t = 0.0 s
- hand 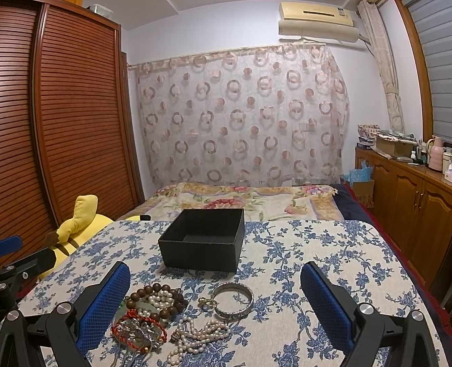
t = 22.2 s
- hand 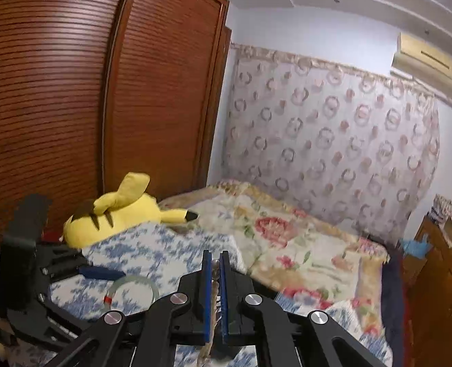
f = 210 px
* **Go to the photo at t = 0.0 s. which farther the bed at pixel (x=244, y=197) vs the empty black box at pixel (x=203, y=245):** the bed
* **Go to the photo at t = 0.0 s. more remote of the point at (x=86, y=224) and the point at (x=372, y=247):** the point at (x=86, y=224)
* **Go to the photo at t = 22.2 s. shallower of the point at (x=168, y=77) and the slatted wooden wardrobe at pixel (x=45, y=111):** the slatted wooden wardrobe at pixel (x=45, y=111)
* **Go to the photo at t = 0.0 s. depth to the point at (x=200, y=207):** 1.3 meters
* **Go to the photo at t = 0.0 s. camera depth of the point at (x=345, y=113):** 1.9 meters
